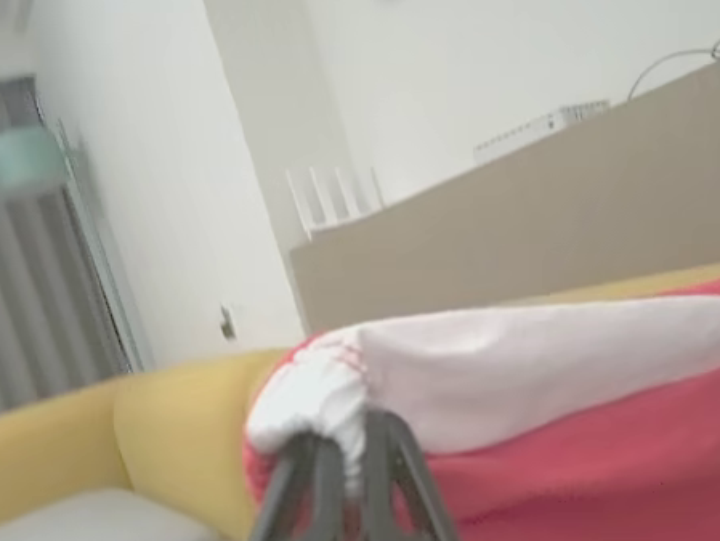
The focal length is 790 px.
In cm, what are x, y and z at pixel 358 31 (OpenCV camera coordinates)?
(-0.4, -56.4, 195.1)

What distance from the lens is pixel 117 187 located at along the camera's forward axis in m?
3.031

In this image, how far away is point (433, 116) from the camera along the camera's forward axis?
178.1 cm

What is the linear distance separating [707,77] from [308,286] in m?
1.143

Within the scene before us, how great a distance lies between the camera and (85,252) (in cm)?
372.1

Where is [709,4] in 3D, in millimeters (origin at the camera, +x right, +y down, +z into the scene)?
(507, -383, 1190)

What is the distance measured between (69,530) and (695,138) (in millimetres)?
1746

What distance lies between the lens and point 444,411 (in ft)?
0.378

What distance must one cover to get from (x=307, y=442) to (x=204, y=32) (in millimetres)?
2038

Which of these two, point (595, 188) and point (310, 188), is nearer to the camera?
point (595, 188)

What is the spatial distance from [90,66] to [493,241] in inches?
83.59

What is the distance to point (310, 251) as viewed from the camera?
1.845 metres

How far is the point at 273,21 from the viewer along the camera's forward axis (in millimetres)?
2049

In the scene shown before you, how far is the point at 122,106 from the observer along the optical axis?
8.999 feet

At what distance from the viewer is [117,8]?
98.88 inches

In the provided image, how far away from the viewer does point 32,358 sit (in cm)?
352.0

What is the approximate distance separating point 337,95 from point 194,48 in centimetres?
38.4

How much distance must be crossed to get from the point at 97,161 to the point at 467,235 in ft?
7.335

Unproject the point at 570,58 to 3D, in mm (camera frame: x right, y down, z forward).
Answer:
(367, -366, 1429)
